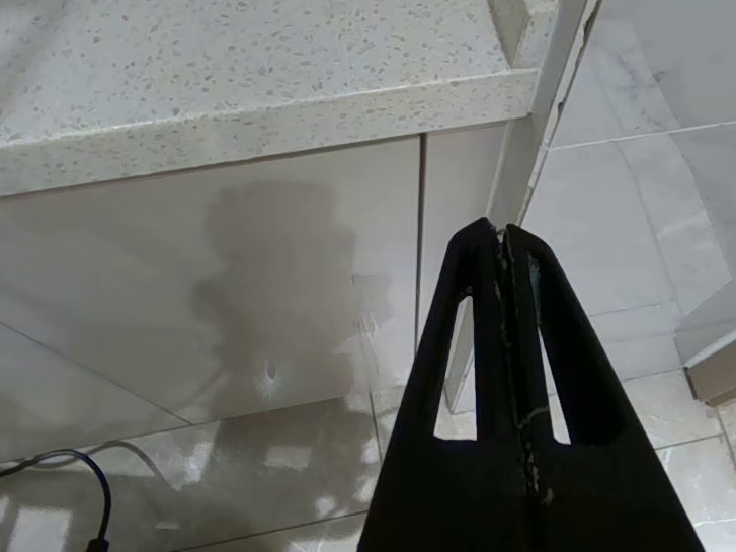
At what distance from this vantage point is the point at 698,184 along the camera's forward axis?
1.388ft

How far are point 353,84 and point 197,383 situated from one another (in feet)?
1.885

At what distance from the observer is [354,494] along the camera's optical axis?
989mm

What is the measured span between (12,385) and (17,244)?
1.069ft

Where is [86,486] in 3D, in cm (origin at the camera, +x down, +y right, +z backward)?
(30.6, -40.4, -99.8)

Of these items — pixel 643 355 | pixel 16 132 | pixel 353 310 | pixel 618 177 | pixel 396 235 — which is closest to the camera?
pixel 16 132

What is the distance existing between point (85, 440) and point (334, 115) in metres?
0.824

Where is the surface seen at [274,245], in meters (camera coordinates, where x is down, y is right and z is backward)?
(-0.022, -0.064, -0.477)

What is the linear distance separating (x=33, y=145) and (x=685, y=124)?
329 millimetres

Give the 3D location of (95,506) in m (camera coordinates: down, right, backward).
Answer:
(0.334, -0.388, -0.990)

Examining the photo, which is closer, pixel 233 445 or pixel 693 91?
pixel 693 91

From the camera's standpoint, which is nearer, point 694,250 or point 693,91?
point 693,91

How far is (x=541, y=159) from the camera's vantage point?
1.168 ft

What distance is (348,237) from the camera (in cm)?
48.6

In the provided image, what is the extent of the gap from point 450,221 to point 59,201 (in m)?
0.252

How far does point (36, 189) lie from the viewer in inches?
13.28

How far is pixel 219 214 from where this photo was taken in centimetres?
42.0

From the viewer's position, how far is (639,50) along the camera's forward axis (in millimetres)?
278

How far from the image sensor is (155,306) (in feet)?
1.831

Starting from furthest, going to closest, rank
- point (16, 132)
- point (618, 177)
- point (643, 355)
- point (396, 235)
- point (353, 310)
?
point (643, 355) > point (353, 310) > point (396, 235) > point (618, 177) > point (16, 132)

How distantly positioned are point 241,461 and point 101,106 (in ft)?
2.559

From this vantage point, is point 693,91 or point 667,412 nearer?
point 693,91

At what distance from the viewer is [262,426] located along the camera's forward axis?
1.014m
